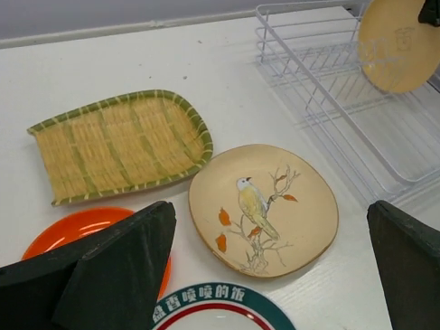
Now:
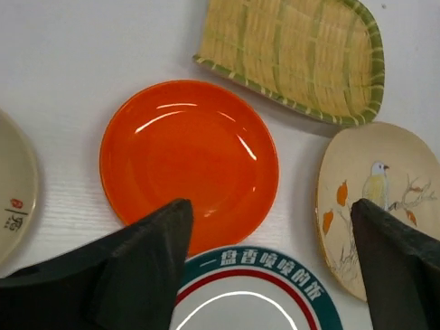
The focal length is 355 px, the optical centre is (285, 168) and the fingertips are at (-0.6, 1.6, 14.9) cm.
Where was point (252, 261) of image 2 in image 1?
[178, 305]
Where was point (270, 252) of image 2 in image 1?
[186, 289]
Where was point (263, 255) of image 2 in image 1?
[182, 295]
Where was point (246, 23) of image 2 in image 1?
[81, 157]
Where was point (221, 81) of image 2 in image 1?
[81, 206]
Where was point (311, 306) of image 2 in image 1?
[243, 305]
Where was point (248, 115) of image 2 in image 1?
[112, 214]
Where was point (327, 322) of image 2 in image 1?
[263, 308]
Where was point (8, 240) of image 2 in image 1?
out of view
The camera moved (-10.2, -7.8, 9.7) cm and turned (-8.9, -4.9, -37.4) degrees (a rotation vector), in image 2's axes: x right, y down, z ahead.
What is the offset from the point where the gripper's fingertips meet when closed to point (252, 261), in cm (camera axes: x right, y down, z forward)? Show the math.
Match in image 1: (178, 305)
Lens distortion: small
With the camera's turn undone = (178, 305) rotated by (8.9, 4.9, 37.4) degrees = (171, 168)
Shift in y = 168 - 261 = -93 px
Pixels from centre = 168 - 168 = 0 px
Depth = (focal length · move down - pixels from centre · move ahead) / shift = (355 · (-7.8) - 0 · 9.7) / (-93) = (-2769 - 0) / (-93) = -2769 / (-93) = 29.8 cm
Right of the camera = (x - centre x) · depth / focal length = (252 - 285) · 29.8 / 355 = -2.8 cm
Down from the camera = (y - centre y) · depth / focal length = (261 - 168) · 29.8 / 355 = 7.8 cm
Offset = (right, down, depth) - fingertips = (-2.8, 7.8, 29.8) - (-0.6, 1.6, 14.9) = (-2.2, 6.2, 14.9) cm
Would the fingertips close on that exact spot? no
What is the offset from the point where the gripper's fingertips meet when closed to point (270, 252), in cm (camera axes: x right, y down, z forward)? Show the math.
Match in image 1: (186, 289)
Lens distortion: small
With the camera's turn undone = (186, 289) rotated by (8.9, 4.9, 37.4) degrees = (185, 161)
Shift in y = 161 - 252 = -91 px
Pixels from centre = 161 - 168 = -7 px
Depth = (focal length · move down - pixels from centre · move ahead) / shift = (355 · (-7.8) - (-7) · 9.7) / (-91) = (-2769 - (-67.9)) / (-91) = -2701.1 / (-91) = 29.7 cm
Right of the camera = (x - centre x) · depth / focal length = (270 - 285) · 29.7 / 355 = -1.3 cm
Down from the camera = (y - centre y) · depth / focal length = (252 - 168) · 29.7 / 355 = 7.0 cm
Offset = (right, down, depth) - fingertips = (-1.3, 7.0, 29.7) - (-0.6, 1.6, 14.9) = (-0.7, 5.4, 14.8) cm
Would the fingertips close on that exact spot? no
